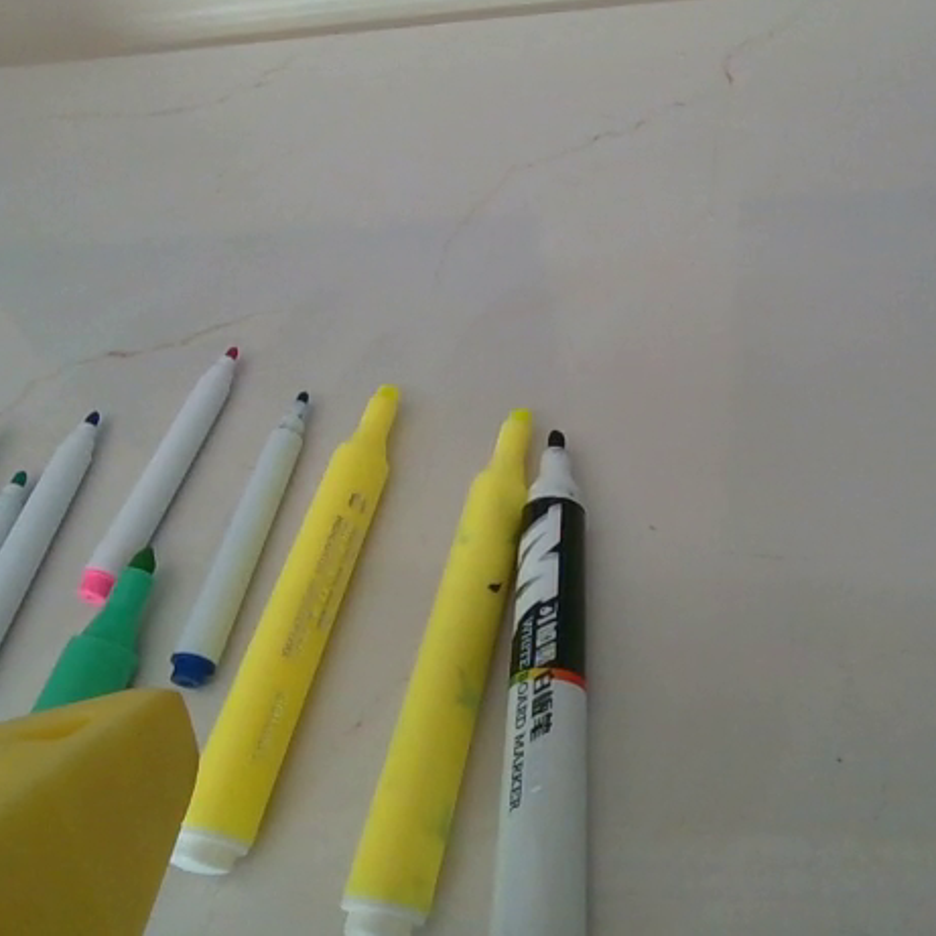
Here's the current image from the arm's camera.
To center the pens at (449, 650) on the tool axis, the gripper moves 2.8 cm to the left and 3.8 cm down.
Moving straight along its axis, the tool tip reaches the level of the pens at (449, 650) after 5.8 cm.
